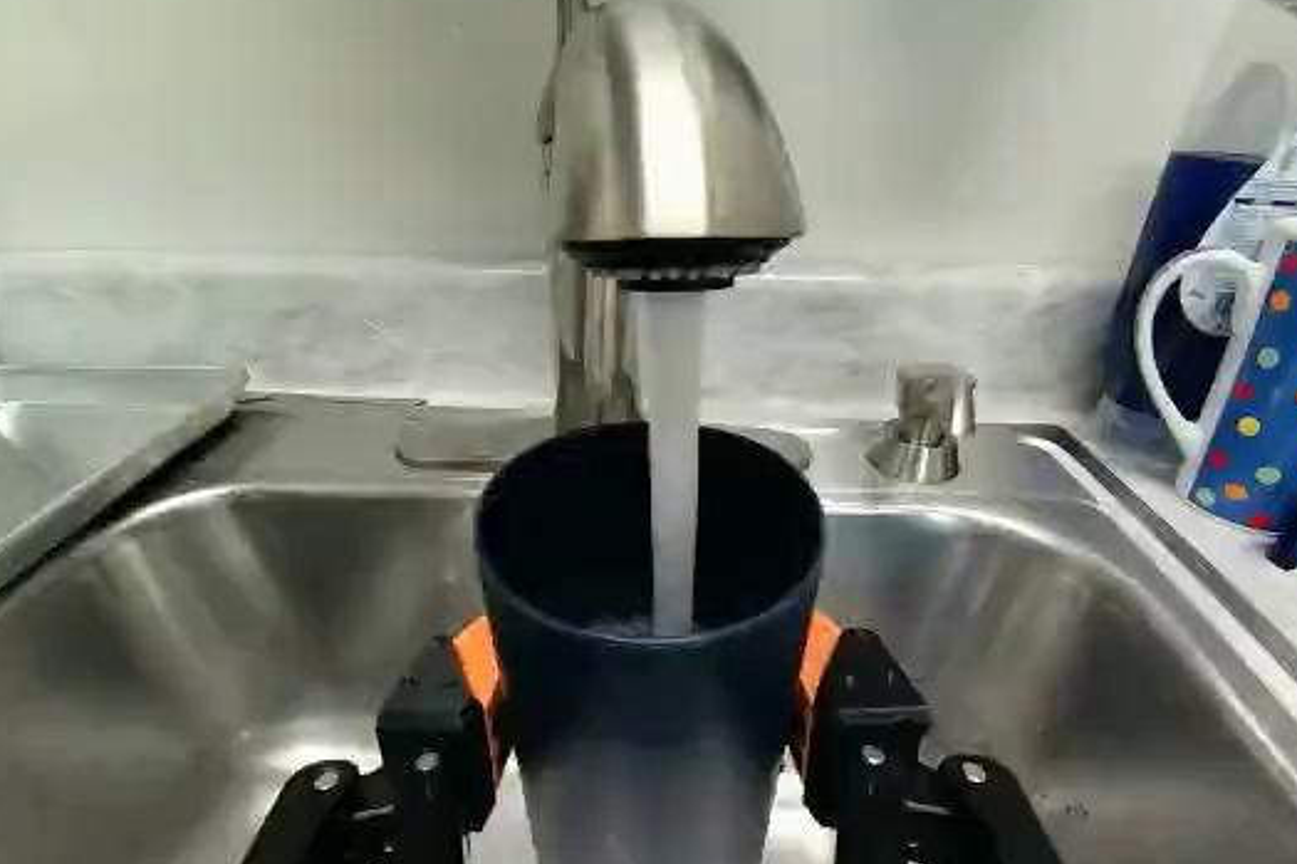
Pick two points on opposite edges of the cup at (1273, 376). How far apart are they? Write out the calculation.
Physical size ≈ 14.7 cm
Edges: (1273, 226), (1273, 528)
Size in pixels = 528 - 226 = 302 px
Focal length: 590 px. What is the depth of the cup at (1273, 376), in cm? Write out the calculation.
Depth = focal length · physical size / size in pixels = 590 · 14.7 / 302 = 28.7 cm
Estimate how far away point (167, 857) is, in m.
0.334
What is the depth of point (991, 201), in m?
0.379
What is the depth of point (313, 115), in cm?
37.5
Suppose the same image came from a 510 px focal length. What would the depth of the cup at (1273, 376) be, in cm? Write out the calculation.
Depth = focal length · physical size / size in pixels = 510 · 14.7 / 302 = 24.8 cm
